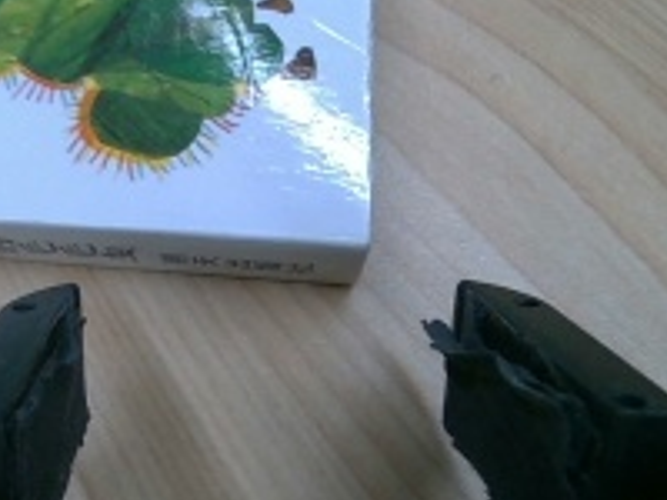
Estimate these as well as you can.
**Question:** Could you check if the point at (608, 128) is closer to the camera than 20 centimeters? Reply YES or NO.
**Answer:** YES.

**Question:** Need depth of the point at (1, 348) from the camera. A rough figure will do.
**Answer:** 7 centimeters.

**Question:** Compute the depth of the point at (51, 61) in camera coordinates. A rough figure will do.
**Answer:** 12 centimeters.

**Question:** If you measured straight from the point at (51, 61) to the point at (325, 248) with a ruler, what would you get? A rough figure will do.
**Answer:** 6 centimeters.

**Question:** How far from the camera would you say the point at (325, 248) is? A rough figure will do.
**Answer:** 11 centimeters.

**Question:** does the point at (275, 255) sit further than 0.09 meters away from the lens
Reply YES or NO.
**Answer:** YES.

